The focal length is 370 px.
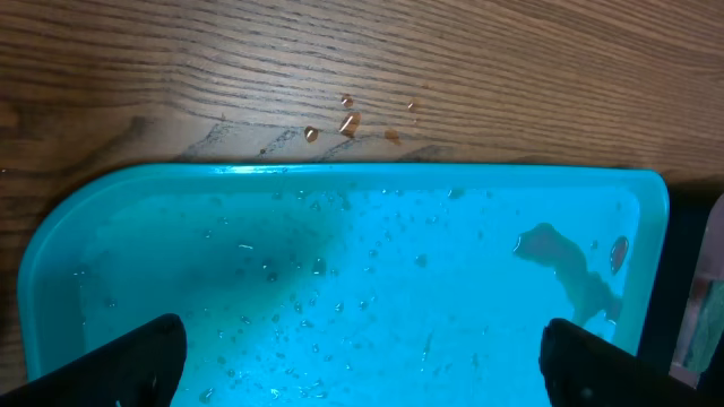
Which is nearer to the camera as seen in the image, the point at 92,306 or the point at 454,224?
the point at 92,306

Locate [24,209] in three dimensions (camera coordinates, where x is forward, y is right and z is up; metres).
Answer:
(0.136, -0.127, -0.002)

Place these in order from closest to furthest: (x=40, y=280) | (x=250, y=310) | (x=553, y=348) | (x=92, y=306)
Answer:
(x=553, y=348)
(x=40, y=280)
(x=92, y=306)
(x=250, y=310)

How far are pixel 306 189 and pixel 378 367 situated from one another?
0.120 metres

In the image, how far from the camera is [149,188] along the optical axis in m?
0.143

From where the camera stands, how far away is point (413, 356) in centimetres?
23.0

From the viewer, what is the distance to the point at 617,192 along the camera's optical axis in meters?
0.285

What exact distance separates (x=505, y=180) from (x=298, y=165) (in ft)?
0.435

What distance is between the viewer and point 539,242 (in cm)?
25.8

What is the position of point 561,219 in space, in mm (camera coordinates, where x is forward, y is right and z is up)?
(264, 143, -11)

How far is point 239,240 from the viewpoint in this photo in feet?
0.554

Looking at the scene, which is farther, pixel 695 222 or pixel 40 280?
pixel 695 222

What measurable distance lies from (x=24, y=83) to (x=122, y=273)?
0.255 ft

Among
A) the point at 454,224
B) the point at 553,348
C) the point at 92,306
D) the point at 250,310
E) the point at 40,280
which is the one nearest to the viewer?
the point at 553,348

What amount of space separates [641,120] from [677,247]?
0.353ft

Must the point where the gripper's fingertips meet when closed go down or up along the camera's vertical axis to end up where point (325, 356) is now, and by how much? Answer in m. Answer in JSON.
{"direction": "down", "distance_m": 0.050}

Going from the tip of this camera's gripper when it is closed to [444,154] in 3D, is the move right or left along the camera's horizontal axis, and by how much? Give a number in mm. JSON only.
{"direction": "right", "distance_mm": 47}

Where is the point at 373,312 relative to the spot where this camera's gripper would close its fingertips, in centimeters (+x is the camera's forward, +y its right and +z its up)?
(11.5, 0.7, -2.8)

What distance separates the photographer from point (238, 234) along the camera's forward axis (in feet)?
0.551

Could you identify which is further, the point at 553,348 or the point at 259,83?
the point at 259,83

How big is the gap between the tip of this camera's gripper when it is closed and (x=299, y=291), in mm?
98

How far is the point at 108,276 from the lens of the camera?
0.149 metres

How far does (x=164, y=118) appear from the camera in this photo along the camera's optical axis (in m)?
0.149

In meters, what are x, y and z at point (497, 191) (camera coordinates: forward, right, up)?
(0.231, 0.084, 0.008)

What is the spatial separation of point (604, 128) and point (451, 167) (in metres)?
0.150

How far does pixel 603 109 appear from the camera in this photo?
263 mm

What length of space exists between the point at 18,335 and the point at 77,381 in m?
0.122
